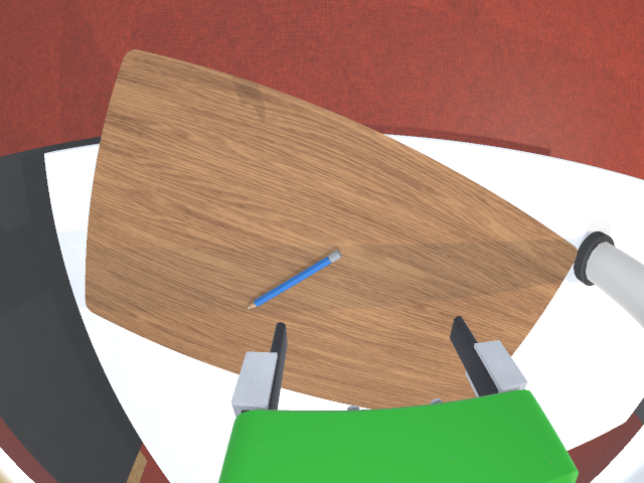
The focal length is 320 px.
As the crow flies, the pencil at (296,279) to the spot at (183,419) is 0.392 metres.
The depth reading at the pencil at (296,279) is 0.375 metres.
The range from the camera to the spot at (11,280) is 0.362 metres.
